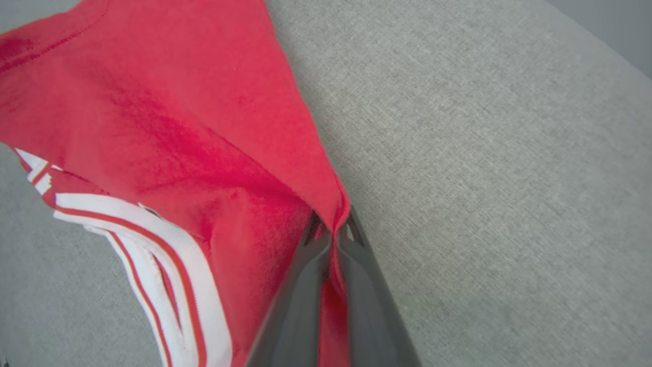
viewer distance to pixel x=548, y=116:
0.136 meters
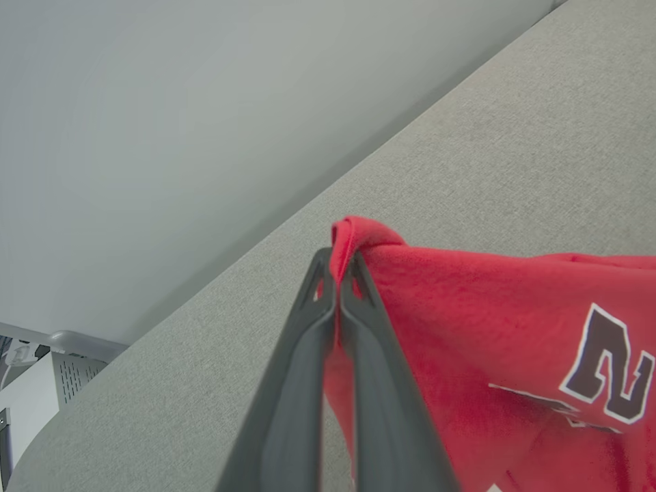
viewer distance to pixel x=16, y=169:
0.375 meters
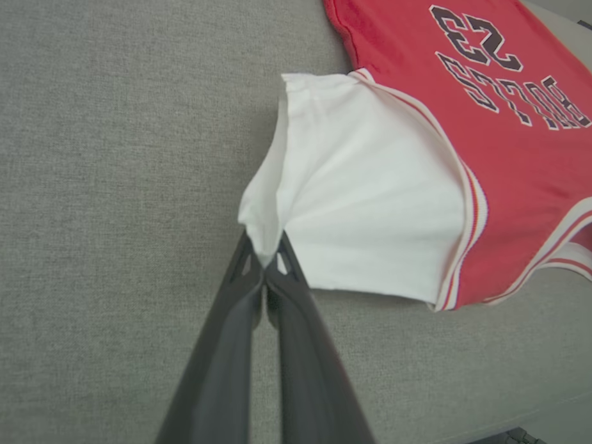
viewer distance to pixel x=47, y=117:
0.146 meters
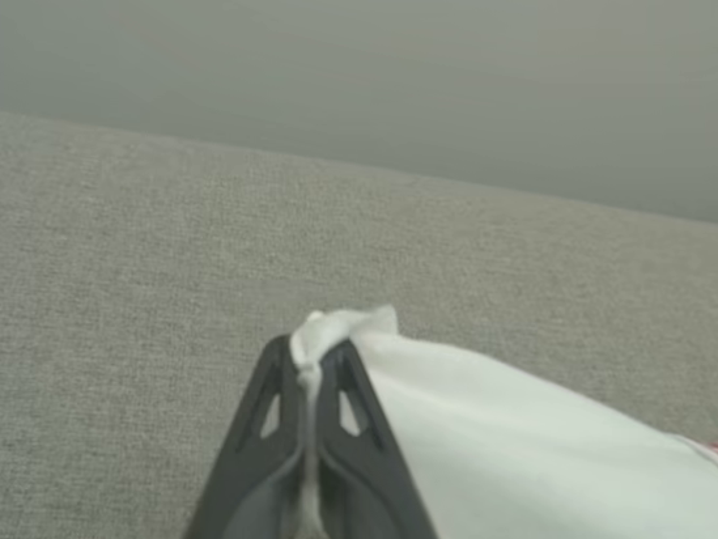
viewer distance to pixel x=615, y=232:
0.386 meters
